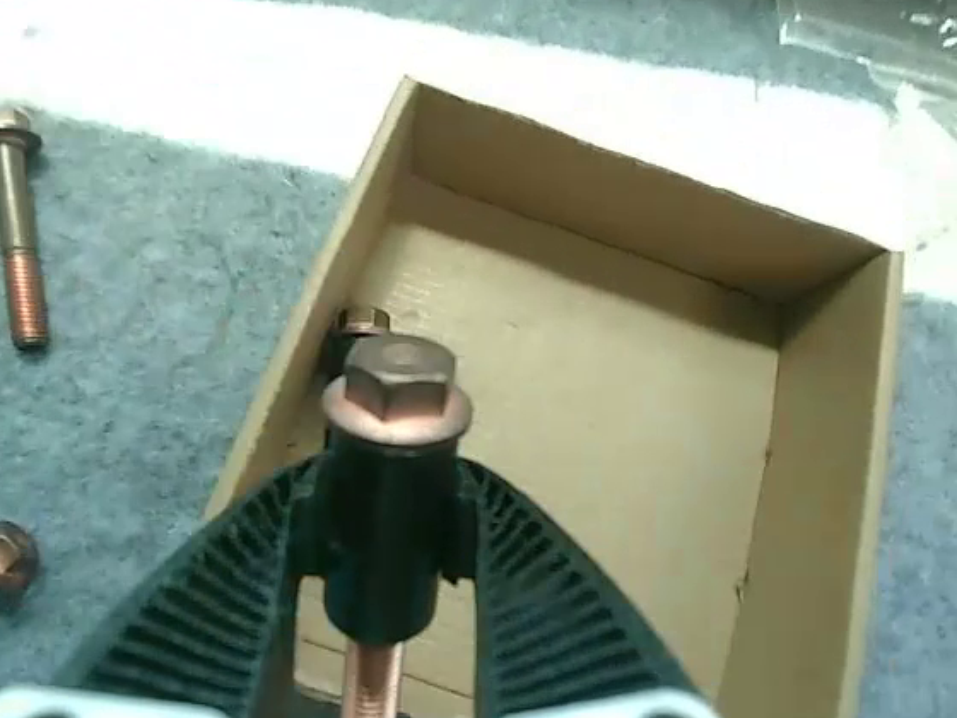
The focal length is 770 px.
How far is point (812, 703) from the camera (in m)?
0.18
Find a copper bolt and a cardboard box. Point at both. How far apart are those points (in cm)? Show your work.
Copper bolt: at (2, 134), depth ~ 23.1 cm
Cardboard box: at (674, 346), depth ~ 25.2 cm
Gap in the image plane ~ 21.7 cm
Depth gap = 25.2 - 23.1 = 2.1 cm
Straight-line distance = sqrt(gap in the image plane**2 + depth gap**2) = sqrt(21.7**2 + 2.1**2) = 21.8 cm
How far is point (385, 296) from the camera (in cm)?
24.4
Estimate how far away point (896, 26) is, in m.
0.32
